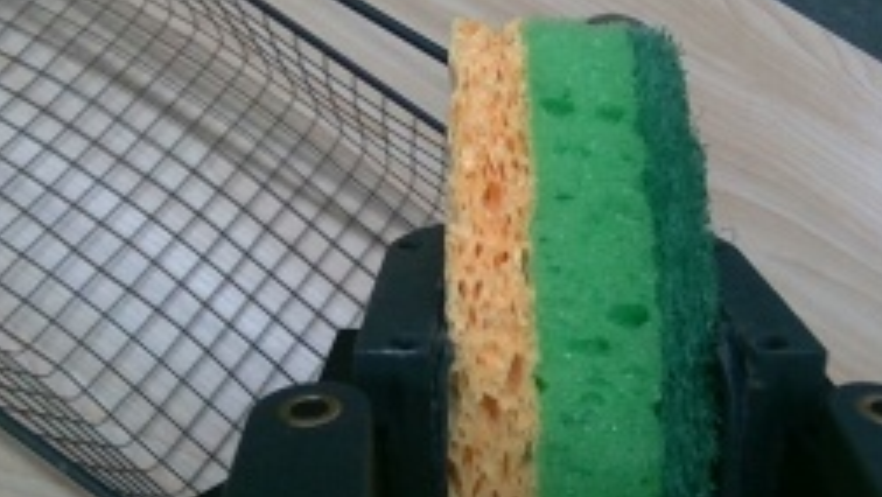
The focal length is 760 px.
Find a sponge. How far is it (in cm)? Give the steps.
Pixel: (579, 222)
Endpoints: (453, 336), (712, 340)
Apparent size = √((712 - 453)² + (340 - 336)²) = 259 px
Physical size ≈ 2.7 cm
Depth = focal length · physical size / apparent size = 760 · 2.7 / 259 = 7.9 cm
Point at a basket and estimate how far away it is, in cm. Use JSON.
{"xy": [103, 232], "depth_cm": 29.2}
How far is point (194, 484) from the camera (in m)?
0.26
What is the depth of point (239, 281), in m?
0.29
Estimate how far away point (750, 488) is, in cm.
7.8
